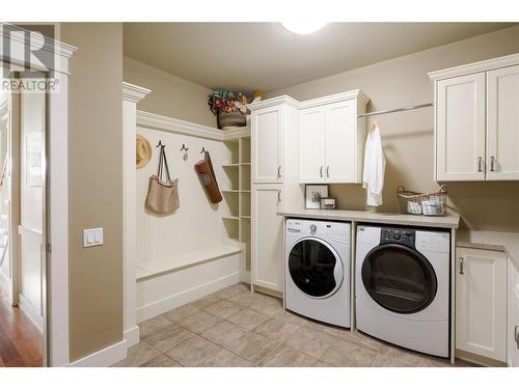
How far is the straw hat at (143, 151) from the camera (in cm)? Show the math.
Opposite edges: (140, 134), (139, 168)
Actual span ~ 36.5 cm
Span in the image = sqrt((140 - 139)**2 + (168 - 134)**2) = 34 px
Focal length ~ 260 px
Distance from the camera = focal length * actual span / span in the image = 260 * 36.5 / 34 = 279.1 cm
